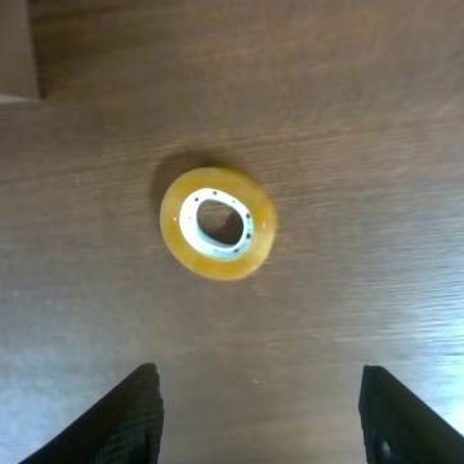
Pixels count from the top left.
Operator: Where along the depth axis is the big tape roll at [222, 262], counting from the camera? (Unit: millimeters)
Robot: 210 mm.
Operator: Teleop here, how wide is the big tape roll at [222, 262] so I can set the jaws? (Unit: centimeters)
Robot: 5.8 cm, roughly.
